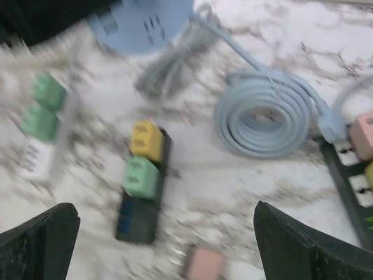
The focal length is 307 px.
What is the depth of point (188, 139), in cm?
43.6
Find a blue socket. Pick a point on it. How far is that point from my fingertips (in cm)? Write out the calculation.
Where the fingertips would meet: at (164, 209), depth ≈ 14.9 cm
Blue socket: at (138, 14), depth ≈ 27.0 cm
Ahead = object depth - fingertip depth = 27.0 - 14.9 = 12.1 cm
Right of the fingertips ≈ -2.7 cm
Down from the fingertips ≈ -15.8 cm
Straight-line distance = √(ahead² + right² + down²) = √(12.1² + (-2.7)² + (-15.8)²) = 20.1 cm
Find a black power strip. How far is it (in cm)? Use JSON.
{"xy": [142, 204], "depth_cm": 39.0}
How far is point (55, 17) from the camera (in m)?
0.233
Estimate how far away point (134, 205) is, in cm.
39.3
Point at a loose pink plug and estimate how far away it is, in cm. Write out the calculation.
Pixel: (204, 266)
Opposite edges: (183, 259), (223, 272)
Apparent size = √((223 - 183)² + (272 - 259)²) = 42 px
Real size ≈ 5.1 cm
Distance from the camera = focal length × real size / apparent size = 307 × 5.1 / 42 = 37.3 cm
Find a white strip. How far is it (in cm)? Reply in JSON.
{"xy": [38, 158], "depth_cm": 46.0}
